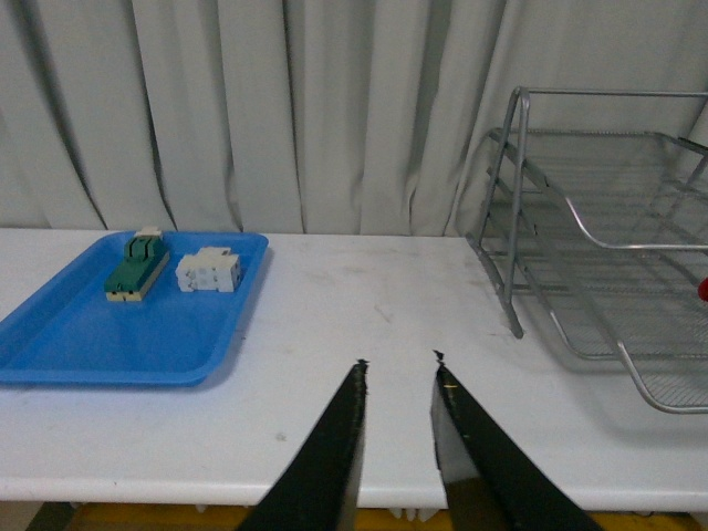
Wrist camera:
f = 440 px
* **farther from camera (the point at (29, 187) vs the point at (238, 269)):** The point at (29, 187)
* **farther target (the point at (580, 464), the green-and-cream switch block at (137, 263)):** The green-and-cream switch block at (137, 263)
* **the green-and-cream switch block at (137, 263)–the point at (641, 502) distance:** 24 inches
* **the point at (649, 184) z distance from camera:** 27 inches
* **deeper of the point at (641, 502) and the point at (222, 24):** The point at (222, 24)
